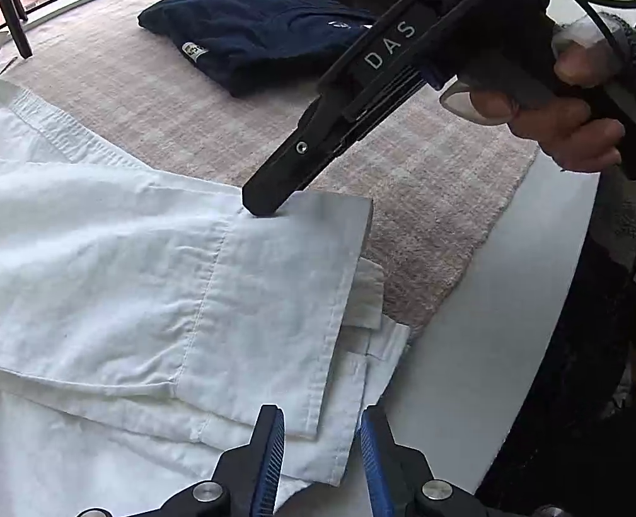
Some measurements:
| white shirt in view | yes |
| point <415, 33> to point <54, 171> dist | 9.2 inches |
